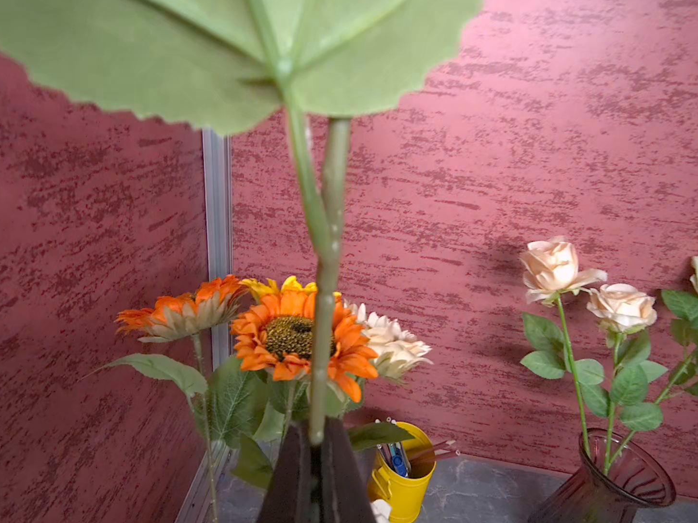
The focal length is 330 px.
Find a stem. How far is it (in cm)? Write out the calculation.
Position in the image: (568, 347)
Endpoints: (557, 297), (589, 451)
Size in the image = sqrt((589 - 557)^2 + (451 - 297)^2) = 157 px
Real size: about 20.7 cm
Distance = focal length * real size / size in the image = 330 * 20.7 / 157 = 43.5 cm
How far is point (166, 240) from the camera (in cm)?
40.5
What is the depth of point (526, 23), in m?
0.381
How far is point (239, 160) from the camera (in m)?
0.499
